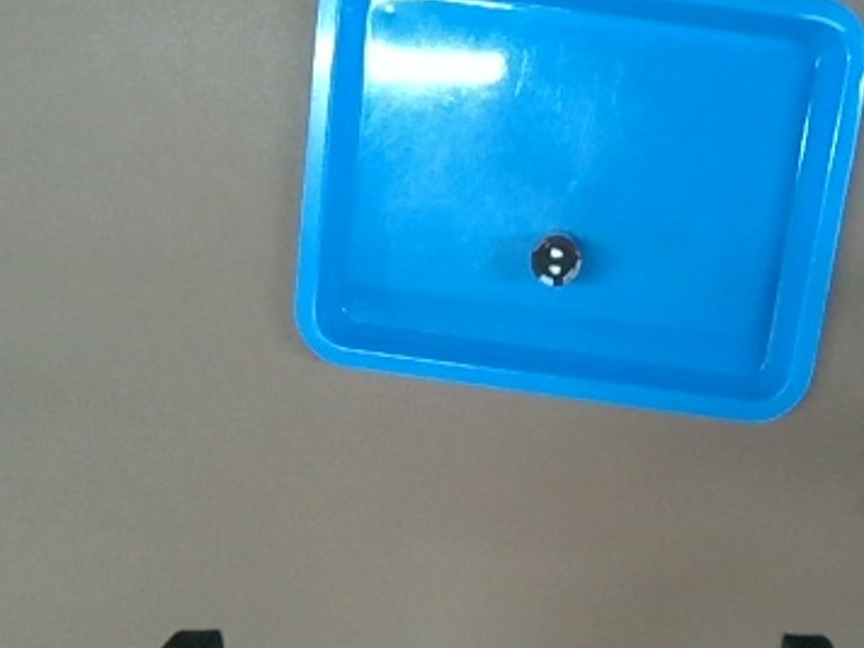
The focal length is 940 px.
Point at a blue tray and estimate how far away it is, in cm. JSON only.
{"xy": [508, 103], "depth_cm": 60.3}
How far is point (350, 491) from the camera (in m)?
0.658
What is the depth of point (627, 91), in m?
0.599
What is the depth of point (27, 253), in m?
0.630
